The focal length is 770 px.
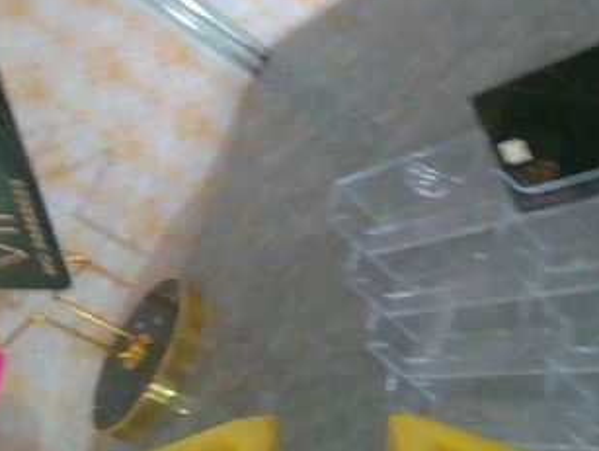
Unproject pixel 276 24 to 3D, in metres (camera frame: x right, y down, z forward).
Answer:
(-0.029, -0.250, 0.933)

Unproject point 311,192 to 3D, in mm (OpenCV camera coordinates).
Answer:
(10, -29, 649)

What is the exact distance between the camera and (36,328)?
0.804 meters

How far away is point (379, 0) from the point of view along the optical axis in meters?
0.735

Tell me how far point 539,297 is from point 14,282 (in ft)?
0.812

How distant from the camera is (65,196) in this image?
2.766ft

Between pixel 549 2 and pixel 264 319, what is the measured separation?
0.316 m

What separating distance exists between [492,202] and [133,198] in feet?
2.047

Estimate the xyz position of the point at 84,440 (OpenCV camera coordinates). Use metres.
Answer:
(-0.221, 0.220, 0.815)

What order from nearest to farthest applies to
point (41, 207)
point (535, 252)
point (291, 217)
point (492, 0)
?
point (41, 207) → point (535, 252) → point (492, 0) → point (291, 217)

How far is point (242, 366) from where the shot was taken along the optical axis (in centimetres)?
59.6

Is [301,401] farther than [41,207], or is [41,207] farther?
[301,401]

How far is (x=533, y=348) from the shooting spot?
36.2 cm

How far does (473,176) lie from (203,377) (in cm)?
37.5

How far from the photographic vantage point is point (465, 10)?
0.587 metres

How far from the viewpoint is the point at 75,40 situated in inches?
34.46

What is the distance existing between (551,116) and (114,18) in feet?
2.375

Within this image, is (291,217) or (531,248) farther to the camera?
(291,217)

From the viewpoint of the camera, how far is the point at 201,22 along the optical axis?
947 mm

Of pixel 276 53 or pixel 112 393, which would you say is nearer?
pixel 112 393

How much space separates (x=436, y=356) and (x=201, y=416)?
0.260 meters

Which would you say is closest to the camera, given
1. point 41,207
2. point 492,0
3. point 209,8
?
point 41,207

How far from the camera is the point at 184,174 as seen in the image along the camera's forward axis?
928 millimetres
